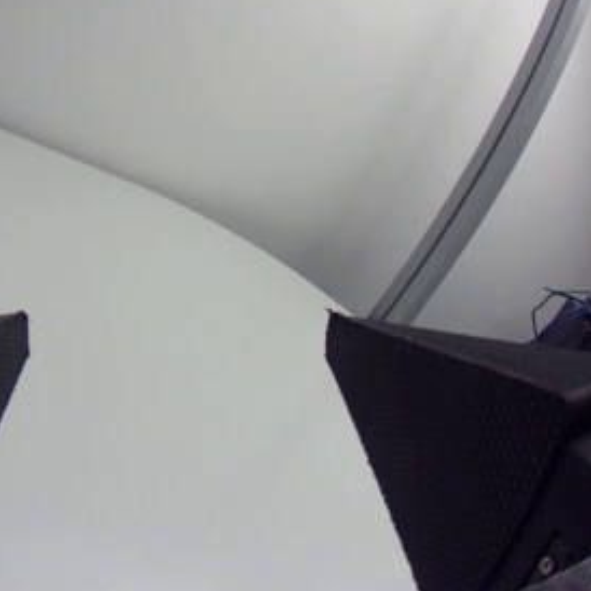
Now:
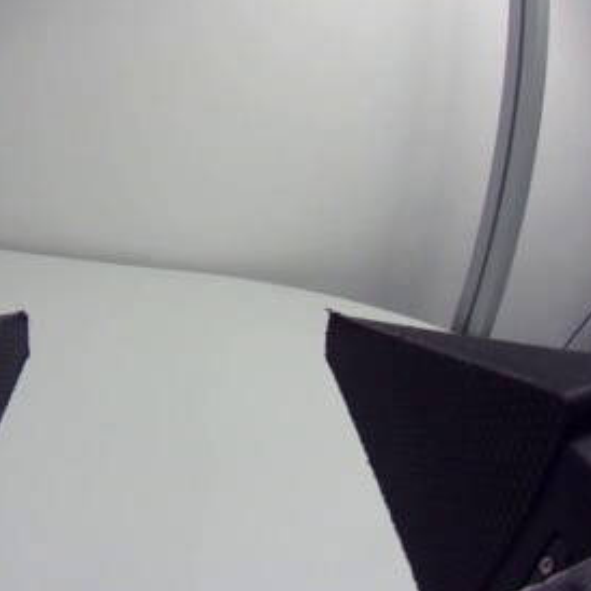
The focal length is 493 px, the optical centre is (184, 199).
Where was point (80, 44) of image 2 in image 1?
out of view
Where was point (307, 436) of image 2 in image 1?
[213, 373]
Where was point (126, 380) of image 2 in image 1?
[66, 276]
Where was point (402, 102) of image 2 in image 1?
[395, 91]
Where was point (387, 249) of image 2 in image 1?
[336, 219]
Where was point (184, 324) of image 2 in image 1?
[130, 235]
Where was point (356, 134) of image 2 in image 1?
[342, 106]
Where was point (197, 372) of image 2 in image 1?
[131, 284]
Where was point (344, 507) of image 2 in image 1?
[227, 447]
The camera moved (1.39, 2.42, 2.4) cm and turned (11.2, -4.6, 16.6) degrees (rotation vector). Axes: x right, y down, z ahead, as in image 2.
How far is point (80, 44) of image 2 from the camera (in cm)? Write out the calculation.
Same point in image 1: out of view, so can't triangulate
Depth by eye ≈ 72.4 cm
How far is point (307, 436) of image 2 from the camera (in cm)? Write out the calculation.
Same point in image 1: (213, 373)
Lens distortion: too large to triangulate
Depth by eye ≈ 37.8 cm
